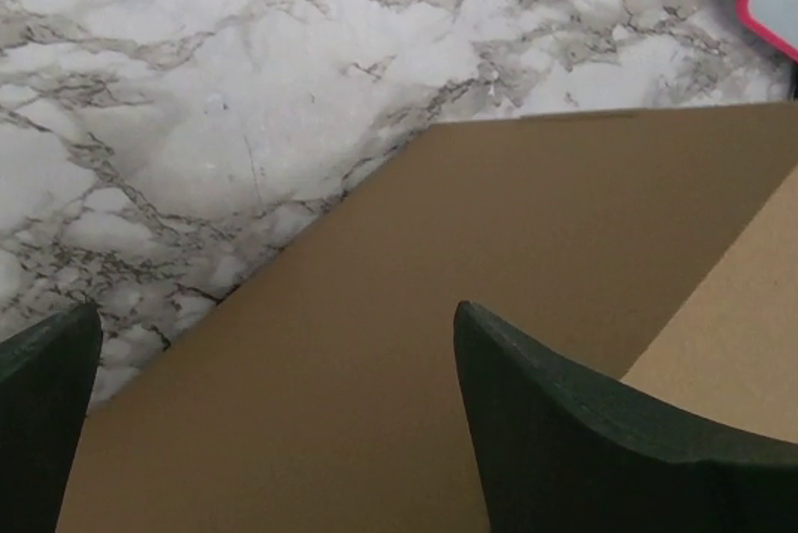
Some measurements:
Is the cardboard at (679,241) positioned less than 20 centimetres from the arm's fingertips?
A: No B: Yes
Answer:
B: Yes
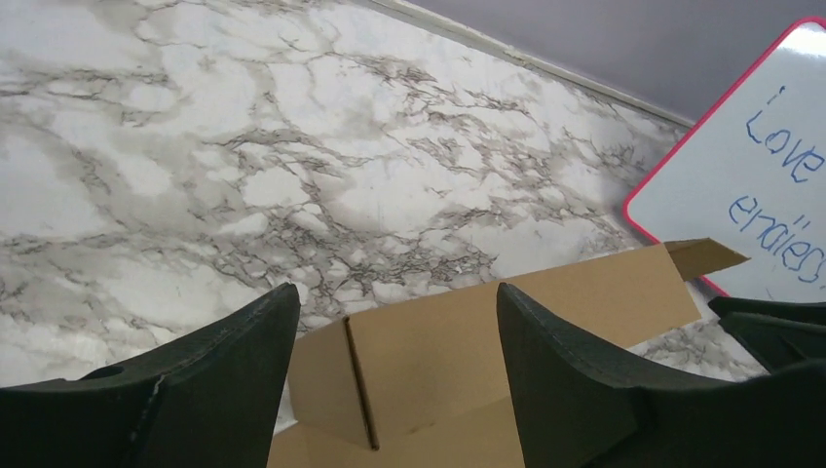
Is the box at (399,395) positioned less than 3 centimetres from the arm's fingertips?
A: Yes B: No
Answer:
B: No
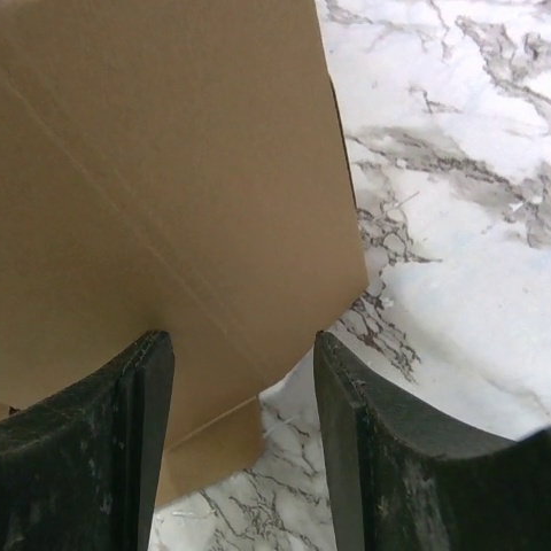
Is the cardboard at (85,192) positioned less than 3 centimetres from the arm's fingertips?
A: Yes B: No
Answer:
B: No
